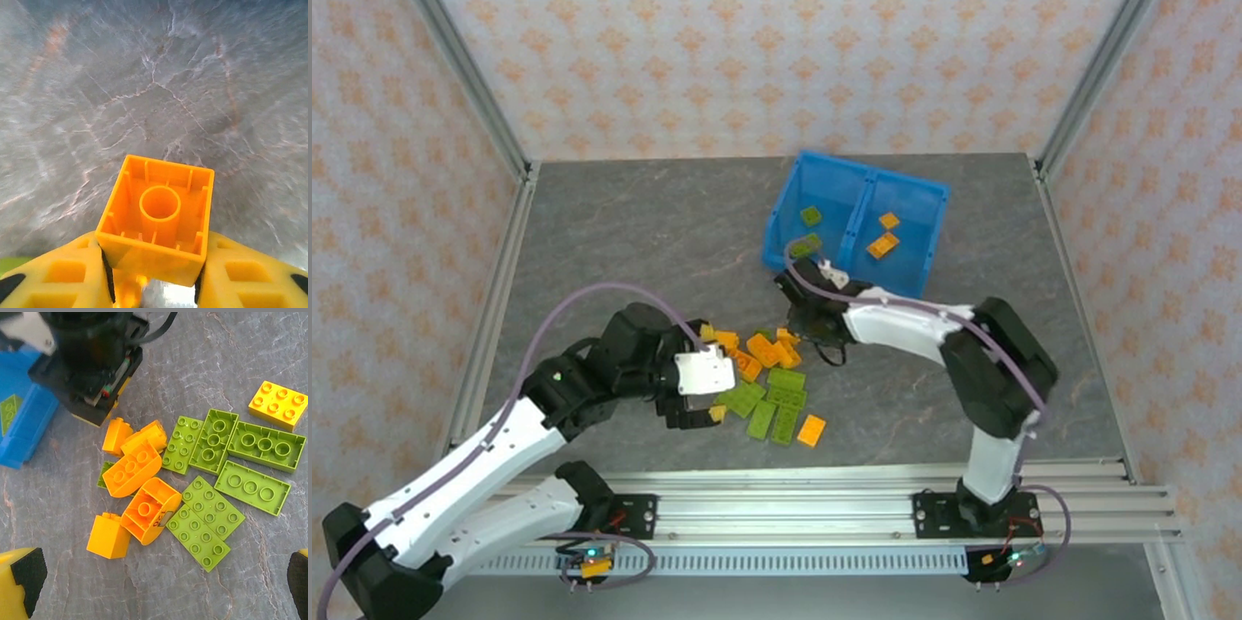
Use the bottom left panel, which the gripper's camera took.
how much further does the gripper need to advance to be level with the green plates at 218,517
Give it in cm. Approximately 13.3 cm.
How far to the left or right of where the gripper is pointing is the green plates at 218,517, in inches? Right: 2.0 in.
